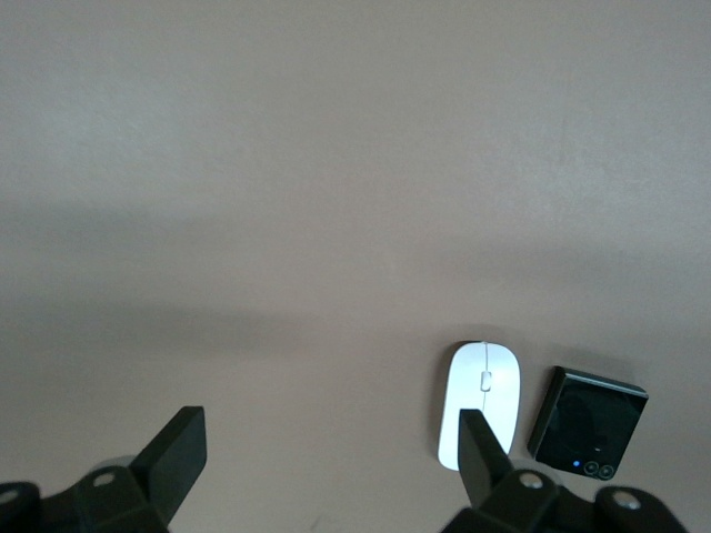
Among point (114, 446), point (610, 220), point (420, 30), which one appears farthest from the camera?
point (114, 446)

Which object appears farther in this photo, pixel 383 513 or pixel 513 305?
pixel 383 513

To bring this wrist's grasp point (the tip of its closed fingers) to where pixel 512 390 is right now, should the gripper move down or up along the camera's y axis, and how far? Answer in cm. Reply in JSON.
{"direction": "down", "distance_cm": 2.8}

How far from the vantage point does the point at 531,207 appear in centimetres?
32.5

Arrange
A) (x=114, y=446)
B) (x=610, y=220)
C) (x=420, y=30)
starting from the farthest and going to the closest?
(x=114, y=446) → (x=610, y=220) → (x=420, y=30)

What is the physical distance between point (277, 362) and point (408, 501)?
0.542 feet

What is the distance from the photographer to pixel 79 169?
0.32 meters

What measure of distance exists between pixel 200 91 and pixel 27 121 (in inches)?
5.16

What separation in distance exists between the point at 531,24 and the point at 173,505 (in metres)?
0.35

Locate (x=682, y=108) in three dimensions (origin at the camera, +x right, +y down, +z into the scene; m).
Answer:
(0.237, -0.119, 0.312)

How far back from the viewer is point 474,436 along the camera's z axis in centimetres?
13.1

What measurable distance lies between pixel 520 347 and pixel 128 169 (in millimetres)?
333

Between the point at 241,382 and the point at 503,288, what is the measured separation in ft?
0.73

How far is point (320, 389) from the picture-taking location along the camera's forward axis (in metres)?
0.35

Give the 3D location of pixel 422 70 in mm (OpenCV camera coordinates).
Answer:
(46, -145, 309)

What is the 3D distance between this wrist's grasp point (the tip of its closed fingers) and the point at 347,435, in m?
0.21

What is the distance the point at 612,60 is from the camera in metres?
0.31

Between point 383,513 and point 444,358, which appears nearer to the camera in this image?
point 444,358

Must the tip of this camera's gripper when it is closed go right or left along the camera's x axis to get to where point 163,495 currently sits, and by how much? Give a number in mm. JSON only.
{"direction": "left", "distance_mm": 44}

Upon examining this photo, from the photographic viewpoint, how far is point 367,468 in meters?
0.36

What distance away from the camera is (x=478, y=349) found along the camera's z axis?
330mm

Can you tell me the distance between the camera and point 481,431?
13.3cm

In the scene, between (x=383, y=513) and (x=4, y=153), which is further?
(x=383, y=513)

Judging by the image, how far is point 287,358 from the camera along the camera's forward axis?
0.34m

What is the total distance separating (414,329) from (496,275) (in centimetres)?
7.5

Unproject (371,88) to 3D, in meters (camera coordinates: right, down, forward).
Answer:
(0.009, -0.133, 0.311)

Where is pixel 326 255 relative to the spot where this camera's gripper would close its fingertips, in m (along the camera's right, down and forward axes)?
(-0.015, -0.074, 0.167)
